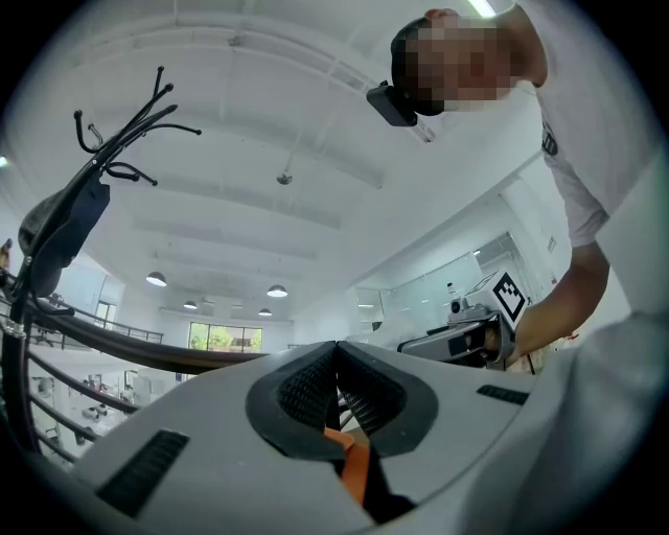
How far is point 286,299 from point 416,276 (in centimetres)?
533.8

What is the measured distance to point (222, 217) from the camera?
11.125 feet

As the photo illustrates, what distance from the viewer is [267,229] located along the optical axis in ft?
13.15

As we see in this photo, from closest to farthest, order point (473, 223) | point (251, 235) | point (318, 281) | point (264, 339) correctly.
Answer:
1. point (473, 223)
2. point (251, 235)
3. point (318, 281)
4. point (264, 339)

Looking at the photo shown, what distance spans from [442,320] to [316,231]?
4.19 m

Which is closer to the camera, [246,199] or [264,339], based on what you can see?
[246,199]

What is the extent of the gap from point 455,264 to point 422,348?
452.7 cm

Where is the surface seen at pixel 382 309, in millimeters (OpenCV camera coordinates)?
(1503, 1372, 4916)

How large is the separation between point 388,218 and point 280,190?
90.99 inches

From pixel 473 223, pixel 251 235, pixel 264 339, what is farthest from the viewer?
pixel 264 339

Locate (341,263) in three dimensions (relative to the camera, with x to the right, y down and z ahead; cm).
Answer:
(15.4, -10.1, 425.6)

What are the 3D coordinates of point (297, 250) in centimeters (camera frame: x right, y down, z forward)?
(-123.1, -56.0, 499.6)

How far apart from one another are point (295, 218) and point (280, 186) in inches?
39.78

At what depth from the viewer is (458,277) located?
3.44m

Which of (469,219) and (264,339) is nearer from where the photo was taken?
(469,219)

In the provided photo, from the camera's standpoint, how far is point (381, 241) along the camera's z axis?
3.06 meters

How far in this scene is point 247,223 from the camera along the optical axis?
3.69m

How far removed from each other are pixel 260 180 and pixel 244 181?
360mm

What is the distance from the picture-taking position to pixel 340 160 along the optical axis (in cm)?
261.4

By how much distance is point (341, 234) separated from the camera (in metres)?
4.37

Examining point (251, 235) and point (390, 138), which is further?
point (251, 235)

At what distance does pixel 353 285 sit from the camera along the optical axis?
165.48 inches

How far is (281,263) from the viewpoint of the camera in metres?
5.33
